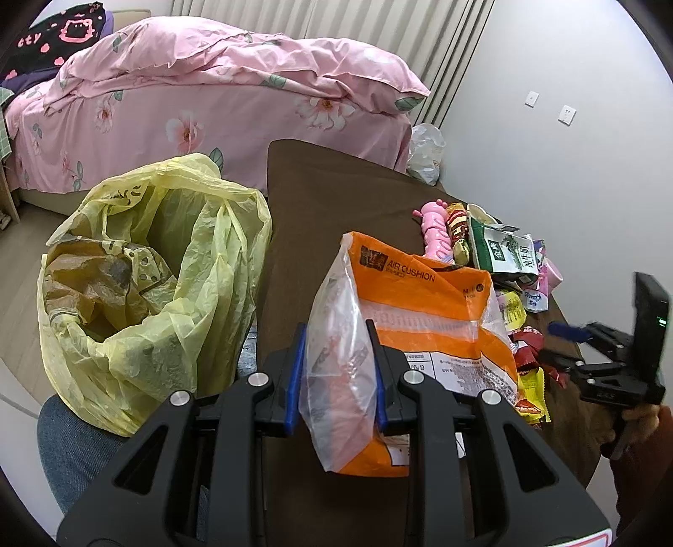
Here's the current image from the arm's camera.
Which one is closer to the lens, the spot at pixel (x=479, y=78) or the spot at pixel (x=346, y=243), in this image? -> the spot at pixel (x=346, y=243)
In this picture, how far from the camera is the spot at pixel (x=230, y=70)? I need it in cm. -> 36.3 cm
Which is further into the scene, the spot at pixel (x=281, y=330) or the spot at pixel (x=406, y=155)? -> the spot at pixel (x=406, y=155)
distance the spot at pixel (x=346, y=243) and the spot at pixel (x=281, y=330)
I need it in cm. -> 7.3 cm
